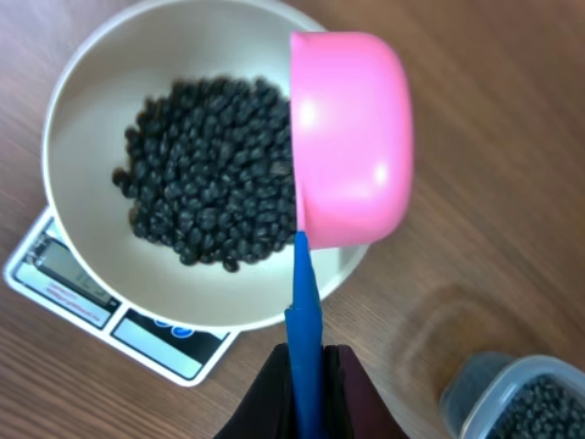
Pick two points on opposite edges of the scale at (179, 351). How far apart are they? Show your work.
Real size ≈ 15.2 cm
Opposite edges: (21, 242), (210, 367)
Size in the image = √((210 − 21)² + (367 − 242)²) = 227 px
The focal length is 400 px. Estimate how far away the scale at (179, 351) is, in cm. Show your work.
Distance = focal length × real size ÷ size in the image = 400 × 15.2 ÷ 227 = 26.8 cm
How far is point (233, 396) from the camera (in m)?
0.314
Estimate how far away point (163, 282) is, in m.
0.225
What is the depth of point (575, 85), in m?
0.359
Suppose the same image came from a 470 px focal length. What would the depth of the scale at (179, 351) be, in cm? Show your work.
Distance = focal length × real size ÷ size in the image = 470 × 15.2 ÷ 227 = 31.5 cm
